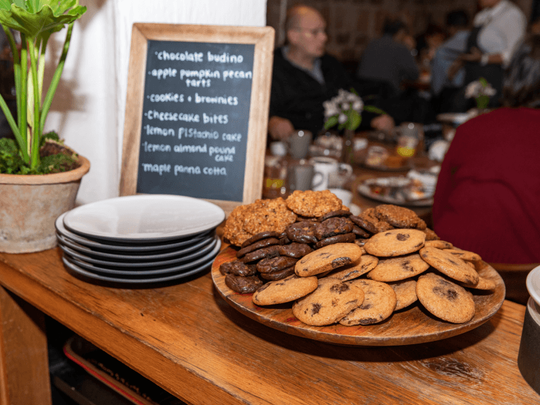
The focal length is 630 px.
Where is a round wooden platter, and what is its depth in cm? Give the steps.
Position in the image: (370, 333)
Edge pixels: (224, 299), (485, 321)
Size in pixels = √((485 − 224)² + (321 − 299)²) = 262 px
True size ≈ 33.7 cm
Depth = focal length × true size ÷ size in pixels = 630 × 33.7 ÷ 262 = 81.0 cm
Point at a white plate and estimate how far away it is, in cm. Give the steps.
Position in the image: (144, 217)
Edge pixels: (63, 221), (224, 214)
Size in pixels = √((224 − 63)² + (221 − 214)²) = 161 px
True size ≈ 26.8 cm
Depth = focal length × true size ÷ size in pixels = 630 × 26.8 ÷ 161 = 104.9 cm
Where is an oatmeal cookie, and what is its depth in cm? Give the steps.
Position in the image: (313, 202)
Edge pixels: (285, 202), (341, 204)
Size in pixels = √((341 − 285)² + (204 − 202)²) = 56 px
True size ≈ 8.8 cm
Depth = focal length × true size ÷ size in pixels = 630 × 8.8 ÷ 56 = 99.0 cm
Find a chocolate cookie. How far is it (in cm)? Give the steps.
Position in the image: (327, 302)
Edge pixels: (294, 314), (362, 290)
Size in pixels = √((362 − 294)² + (314 − 290)²) = 72 px
True size ≈ 9.3 cm
Depth = focal length × true size ÷ size in pixels = 630 × 9.3 ÷ 72 = 81.4 cm
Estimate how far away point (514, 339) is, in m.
0.895
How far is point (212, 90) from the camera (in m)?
1.212
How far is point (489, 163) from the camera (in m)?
1.244
